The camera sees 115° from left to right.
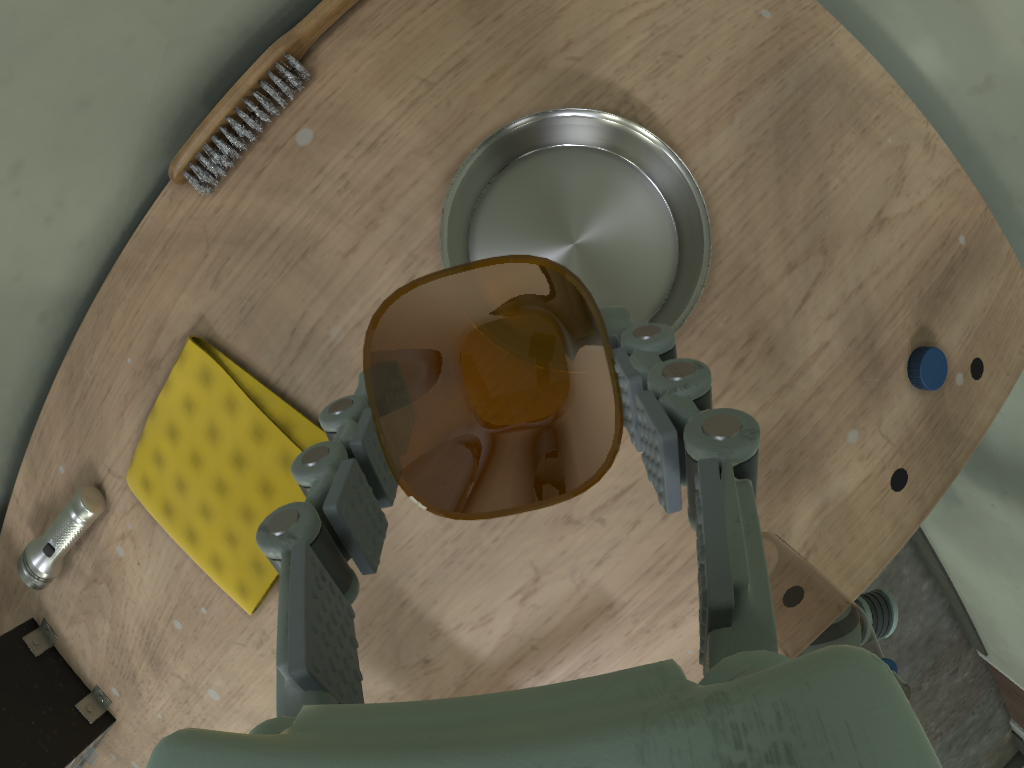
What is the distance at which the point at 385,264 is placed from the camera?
0.311m

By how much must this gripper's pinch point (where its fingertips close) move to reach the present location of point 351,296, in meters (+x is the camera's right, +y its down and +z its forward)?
(-0.100, -0.059, 0.164)

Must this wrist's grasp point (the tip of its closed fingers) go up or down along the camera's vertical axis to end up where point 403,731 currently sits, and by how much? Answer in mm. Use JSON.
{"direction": "down", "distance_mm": 33}

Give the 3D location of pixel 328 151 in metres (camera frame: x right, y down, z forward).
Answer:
(-0.125, -0.159, 0.307)

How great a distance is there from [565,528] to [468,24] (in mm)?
352

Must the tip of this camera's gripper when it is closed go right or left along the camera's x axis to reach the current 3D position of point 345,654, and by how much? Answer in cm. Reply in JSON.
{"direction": "left", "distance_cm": 2.7}

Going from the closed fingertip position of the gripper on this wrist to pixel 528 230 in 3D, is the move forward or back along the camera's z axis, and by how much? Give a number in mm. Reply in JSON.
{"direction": "forward", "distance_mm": 143}

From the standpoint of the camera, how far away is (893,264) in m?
0.289

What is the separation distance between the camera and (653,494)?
0.313 meters

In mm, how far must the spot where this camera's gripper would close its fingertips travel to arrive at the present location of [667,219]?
197

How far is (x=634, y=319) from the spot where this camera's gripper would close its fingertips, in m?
0.167

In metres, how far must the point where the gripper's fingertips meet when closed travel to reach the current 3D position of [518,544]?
0.200

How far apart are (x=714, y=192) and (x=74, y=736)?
0.792m

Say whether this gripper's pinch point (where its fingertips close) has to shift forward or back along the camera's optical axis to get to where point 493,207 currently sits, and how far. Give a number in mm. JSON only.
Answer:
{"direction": "forward", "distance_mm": 143}

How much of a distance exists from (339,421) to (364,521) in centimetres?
3.3

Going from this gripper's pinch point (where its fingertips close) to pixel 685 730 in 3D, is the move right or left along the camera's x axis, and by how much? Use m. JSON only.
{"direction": "right", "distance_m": 0.018}

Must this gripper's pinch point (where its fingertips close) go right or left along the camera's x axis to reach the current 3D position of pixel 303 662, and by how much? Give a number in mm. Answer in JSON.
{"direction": "left", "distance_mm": 28}

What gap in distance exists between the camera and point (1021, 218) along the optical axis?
28.4cm

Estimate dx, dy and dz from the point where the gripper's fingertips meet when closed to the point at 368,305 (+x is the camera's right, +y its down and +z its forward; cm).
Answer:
(-8.8, -5.2, 16.4)

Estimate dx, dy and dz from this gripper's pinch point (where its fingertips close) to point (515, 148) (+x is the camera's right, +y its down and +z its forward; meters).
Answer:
(0.006, -0.141, 0.129)
